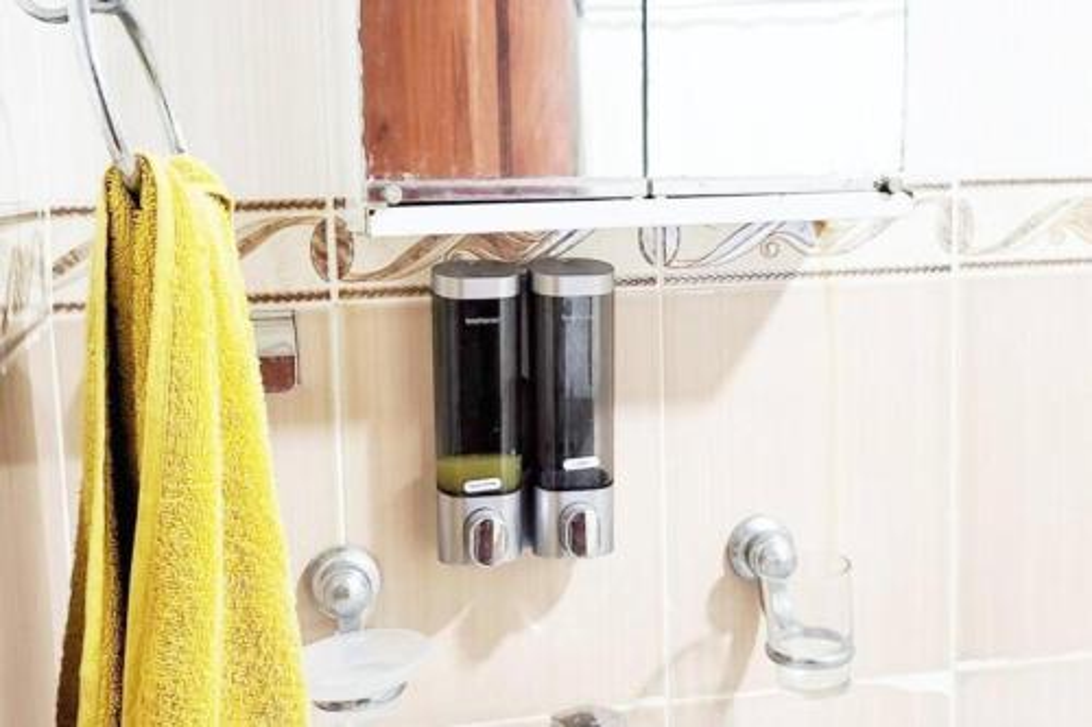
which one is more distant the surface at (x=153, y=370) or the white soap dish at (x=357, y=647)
The white soap dish at (x=357, y=647).

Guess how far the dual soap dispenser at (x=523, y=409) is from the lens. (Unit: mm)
1490 millimeters.

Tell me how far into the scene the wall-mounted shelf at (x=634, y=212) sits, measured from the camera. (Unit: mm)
1398 millimeters.

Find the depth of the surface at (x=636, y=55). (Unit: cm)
141.9 centimeters.

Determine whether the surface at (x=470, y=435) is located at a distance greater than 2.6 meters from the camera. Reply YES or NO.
NO.

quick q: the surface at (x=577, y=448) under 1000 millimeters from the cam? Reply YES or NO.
NO.

